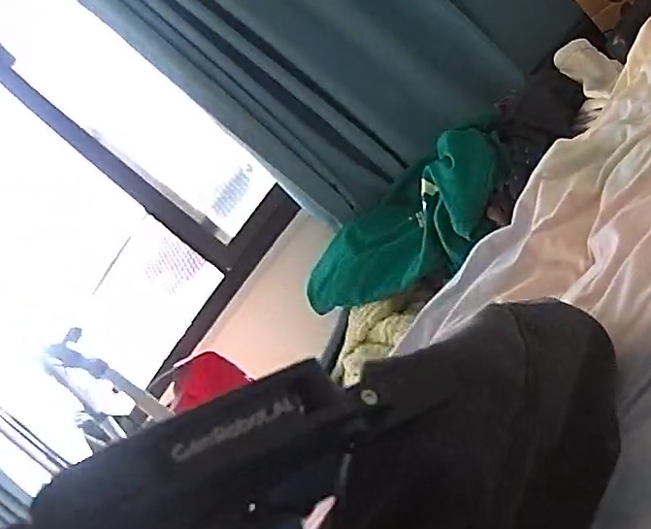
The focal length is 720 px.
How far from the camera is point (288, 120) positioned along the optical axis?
73.18 inches

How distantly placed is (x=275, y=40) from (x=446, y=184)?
0.690 meters

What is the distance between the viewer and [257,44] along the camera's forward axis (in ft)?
6.111

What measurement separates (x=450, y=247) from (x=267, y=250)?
0.692 metres

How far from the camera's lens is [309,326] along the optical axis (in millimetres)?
2019

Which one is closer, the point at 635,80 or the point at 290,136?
the point at 635,80

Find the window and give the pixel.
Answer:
(8, 185)

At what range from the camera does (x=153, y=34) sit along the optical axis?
185.4 cm

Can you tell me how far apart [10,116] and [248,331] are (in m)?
1.065

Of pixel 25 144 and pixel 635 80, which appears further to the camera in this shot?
pixel 25 144

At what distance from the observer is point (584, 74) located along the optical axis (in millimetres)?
1398

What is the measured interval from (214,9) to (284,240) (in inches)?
26.54

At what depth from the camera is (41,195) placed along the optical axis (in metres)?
2.178

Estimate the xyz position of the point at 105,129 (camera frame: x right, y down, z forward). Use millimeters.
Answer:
(-688, -417, 2127)

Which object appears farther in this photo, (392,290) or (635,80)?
(392,290)

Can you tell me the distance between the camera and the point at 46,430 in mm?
2263

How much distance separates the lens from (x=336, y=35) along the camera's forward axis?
186.0cm

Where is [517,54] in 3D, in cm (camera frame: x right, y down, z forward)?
(49.0, -57.2, 183.7)
